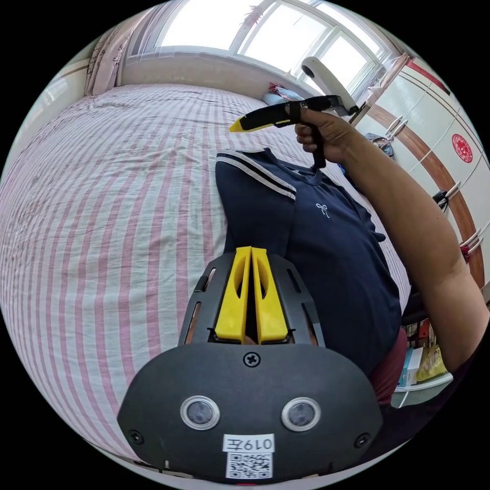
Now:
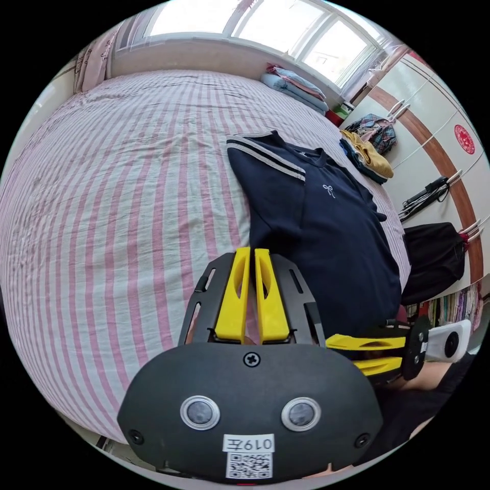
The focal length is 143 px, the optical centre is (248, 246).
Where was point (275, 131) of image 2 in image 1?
[268, 149]
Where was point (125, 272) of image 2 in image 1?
[95, 285]
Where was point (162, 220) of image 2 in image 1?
[134, 235]
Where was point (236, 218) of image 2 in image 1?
[213, 238]
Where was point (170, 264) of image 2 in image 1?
[136, 283]
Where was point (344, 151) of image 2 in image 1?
[342, 170]
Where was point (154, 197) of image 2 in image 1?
[131, 211]
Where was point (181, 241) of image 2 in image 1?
[151, 259]
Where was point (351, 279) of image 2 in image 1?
[345, 307]
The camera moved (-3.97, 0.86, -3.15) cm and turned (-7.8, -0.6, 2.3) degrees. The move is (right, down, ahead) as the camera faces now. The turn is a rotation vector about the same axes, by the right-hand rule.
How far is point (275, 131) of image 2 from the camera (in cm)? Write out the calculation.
Match in image 1: (268, 149)
Lens distortion: too large to triangulate
Depth ≈ 41.6 cm
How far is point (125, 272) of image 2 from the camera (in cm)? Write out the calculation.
Match in image 1: (95, 285)
Lens distortion: too large to triangulate
Depth ≈ 18.7 cm
